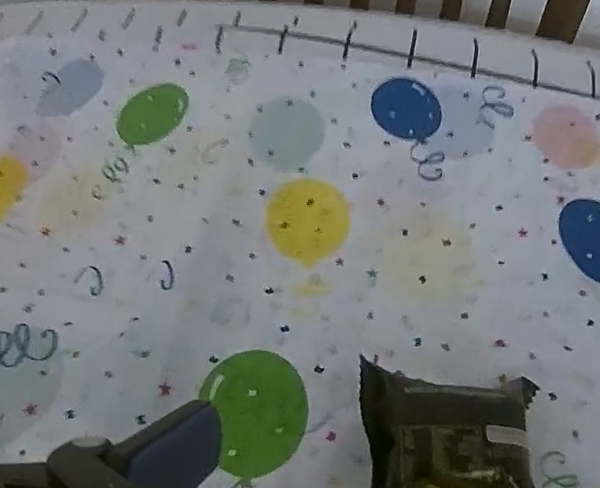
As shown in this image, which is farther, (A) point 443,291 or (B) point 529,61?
(B) point 529,61

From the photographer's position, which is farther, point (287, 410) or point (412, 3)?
point (412, 3)

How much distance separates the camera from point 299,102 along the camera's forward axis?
323 mm

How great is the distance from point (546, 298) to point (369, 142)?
119mm

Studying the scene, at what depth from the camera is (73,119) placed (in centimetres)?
32.5

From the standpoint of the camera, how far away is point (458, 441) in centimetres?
18.6

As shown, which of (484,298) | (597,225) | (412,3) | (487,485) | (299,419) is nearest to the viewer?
(487,485)

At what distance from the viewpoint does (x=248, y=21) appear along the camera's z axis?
0.363 m

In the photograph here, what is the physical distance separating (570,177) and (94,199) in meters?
0.241

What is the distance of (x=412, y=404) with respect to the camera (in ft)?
0.636

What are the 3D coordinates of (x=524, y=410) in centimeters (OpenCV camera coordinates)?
(7.9, 6.0, 20.3)

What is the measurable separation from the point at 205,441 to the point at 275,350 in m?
0.111

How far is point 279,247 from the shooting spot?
27.1cm

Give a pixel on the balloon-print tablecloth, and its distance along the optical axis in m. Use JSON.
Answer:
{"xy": [353, 215], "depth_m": 0.281}

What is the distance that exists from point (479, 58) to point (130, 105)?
0.205 m

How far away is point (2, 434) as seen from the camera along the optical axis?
220 mm

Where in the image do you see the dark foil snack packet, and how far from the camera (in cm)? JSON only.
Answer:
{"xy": [447, 449], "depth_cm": 18.6}

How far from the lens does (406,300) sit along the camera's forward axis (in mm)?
254

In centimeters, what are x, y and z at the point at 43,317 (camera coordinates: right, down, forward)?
(-11.5, 3.1, 25.3)
